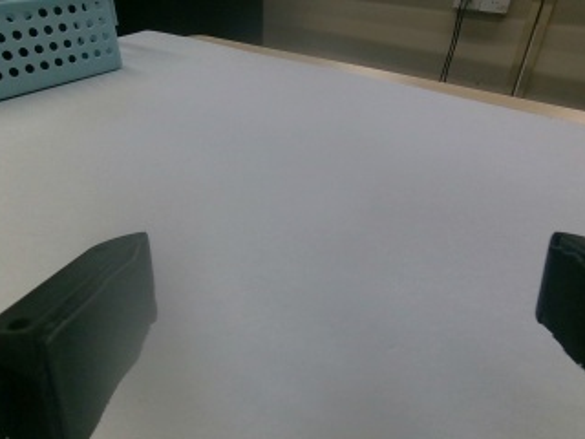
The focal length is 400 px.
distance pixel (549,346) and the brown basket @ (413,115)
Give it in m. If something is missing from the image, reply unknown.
unknown

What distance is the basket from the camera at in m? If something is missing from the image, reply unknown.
0.384 meters

